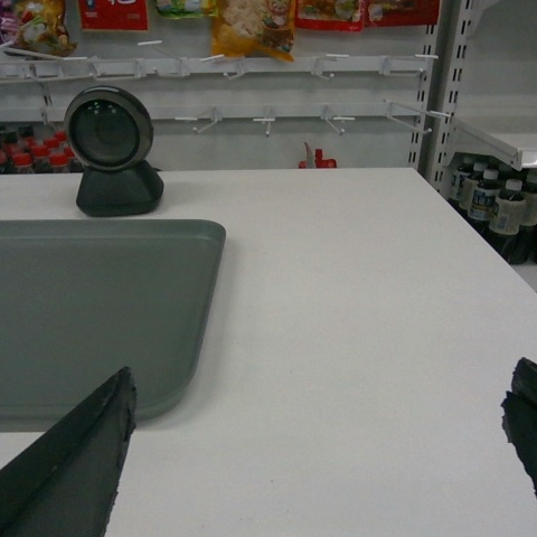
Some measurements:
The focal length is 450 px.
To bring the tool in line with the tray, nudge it left.
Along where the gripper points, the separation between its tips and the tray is 8.3 inches.
